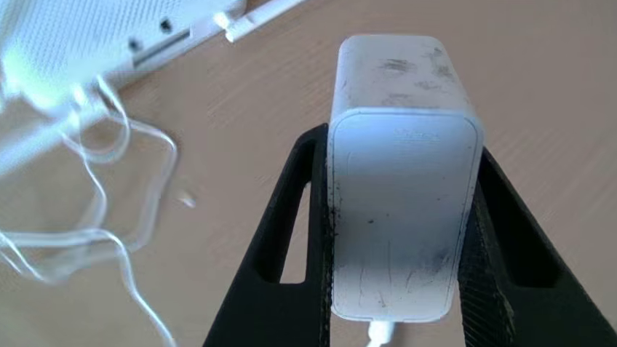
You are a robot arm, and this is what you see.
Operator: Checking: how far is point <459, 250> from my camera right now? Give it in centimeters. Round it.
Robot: 11 cm
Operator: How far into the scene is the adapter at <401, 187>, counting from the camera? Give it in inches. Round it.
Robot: 4 in
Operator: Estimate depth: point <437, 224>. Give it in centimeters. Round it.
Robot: 10 cm
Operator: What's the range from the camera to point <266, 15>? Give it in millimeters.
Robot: 462 mm
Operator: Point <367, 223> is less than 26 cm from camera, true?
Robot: Yes
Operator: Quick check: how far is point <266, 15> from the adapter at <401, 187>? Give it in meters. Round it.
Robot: 0.40 m
